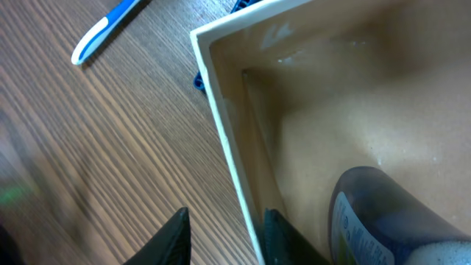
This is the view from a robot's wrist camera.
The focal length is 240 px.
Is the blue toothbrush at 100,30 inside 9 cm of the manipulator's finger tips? No.
